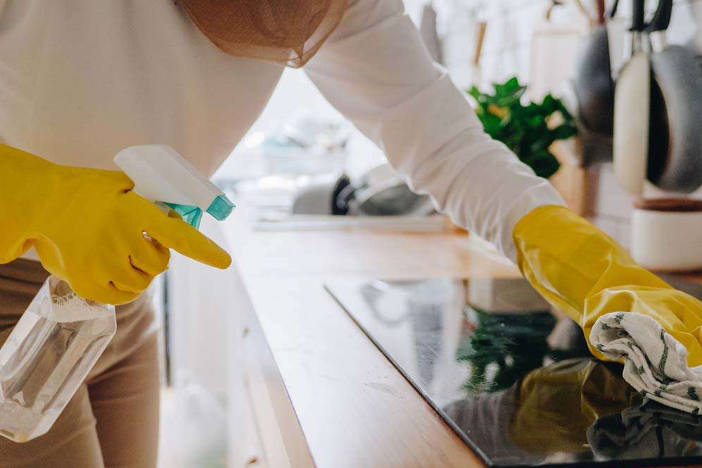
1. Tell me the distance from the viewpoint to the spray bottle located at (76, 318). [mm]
About 1018mm.
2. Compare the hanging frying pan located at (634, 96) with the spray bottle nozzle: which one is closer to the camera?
I'd say the spray bottle nozzle.
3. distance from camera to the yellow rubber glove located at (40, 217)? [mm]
Close to 910mm.
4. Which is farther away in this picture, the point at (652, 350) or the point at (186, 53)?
It would be the point at (186, 53).
